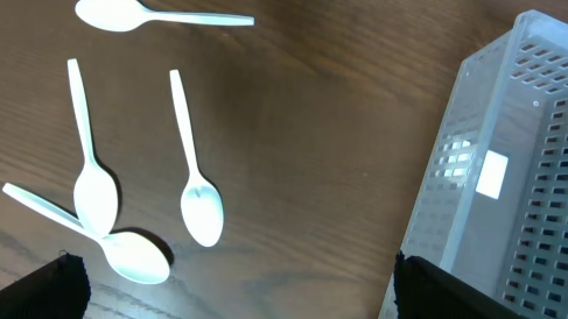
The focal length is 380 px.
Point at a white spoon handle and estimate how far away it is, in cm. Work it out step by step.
Pixel: (75, 76)
Opposite edges: (71, 59), (91, 160)
Size in pixels = sqrt((91 - 71)^2 + (160 - 59)^2) = 103 px
Physical size ≈ 10.0 cm
Distance from the camera = focal length * physical size / size in pixels = 380 * 10.0 / 103 = 36.9 cm
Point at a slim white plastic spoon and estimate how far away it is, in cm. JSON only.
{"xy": [137, 260], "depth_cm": 33.7}
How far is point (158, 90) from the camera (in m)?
0.364
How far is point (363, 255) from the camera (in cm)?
36.2
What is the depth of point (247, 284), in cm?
34.9
